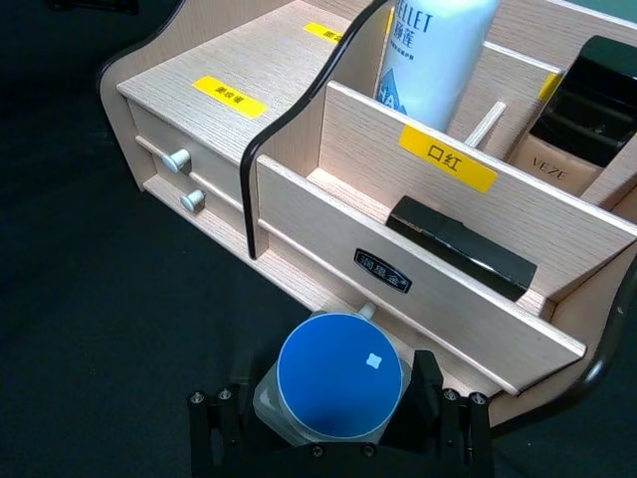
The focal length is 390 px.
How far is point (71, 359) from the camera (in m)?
0.213
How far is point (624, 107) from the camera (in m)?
0.159
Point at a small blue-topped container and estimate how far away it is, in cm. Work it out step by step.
Position in the image: (338, 376)
Opposite edges: (280, 352), (390, 419)
Span in pixels = √((390 - 280)² + (419 - 352)²) = 129 px
True span ≈ 5.3 cm
Depth = focal length · true span / span in pixels = 390 · 5.3 / 129 = 16.0 cm
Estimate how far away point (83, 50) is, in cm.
39.9
